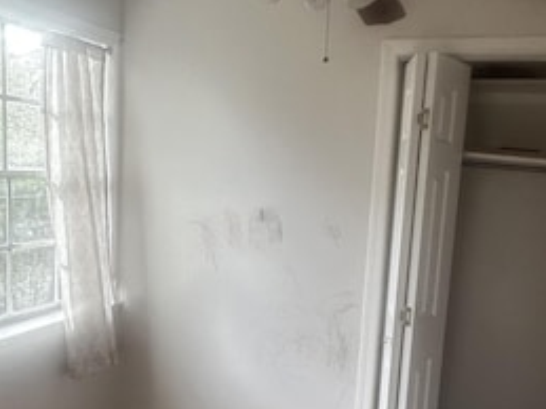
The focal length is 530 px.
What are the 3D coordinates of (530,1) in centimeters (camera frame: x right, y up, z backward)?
(97, 74, -196)

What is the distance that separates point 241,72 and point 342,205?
2.51ft

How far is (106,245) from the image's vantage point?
2.64m

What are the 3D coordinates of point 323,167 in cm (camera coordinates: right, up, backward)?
(24, 15, -235)

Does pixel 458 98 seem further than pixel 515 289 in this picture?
No

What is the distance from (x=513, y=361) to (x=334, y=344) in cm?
103

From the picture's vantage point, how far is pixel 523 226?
2.60 metres

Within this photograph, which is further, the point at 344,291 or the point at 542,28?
the point at 344,291

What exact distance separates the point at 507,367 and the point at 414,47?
5.59ft

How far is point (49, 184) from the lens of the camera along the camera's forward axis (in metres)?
2.41

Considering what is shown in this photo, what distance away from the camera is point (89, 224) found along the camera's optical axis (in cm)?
253

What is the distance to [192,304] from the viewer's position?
2666mm

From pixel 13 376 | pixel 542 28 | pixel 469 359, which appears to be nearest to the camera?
pixel 542 28

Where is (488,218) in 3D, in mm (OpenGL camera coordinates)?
(1131, -84, -2673)

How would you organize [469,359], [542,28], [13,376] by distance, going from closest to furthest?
[542,28] → [13,376] → [469,359]

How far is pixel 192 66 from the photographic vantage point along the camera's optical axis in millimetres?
2594

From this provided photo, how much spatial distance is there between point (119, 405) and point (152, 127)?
4.93 feet

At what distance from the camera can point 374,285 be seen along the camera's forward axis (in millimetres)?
2241

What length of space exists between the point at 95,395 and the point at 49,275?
699 millimetres

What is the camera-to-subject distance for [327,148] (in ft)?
7.65

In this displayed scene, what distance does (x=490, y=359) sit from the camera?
2675 mm

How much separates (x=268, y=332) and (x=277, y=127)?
958mm

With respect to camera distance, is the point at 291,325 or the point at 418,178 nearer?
the point at 418,178
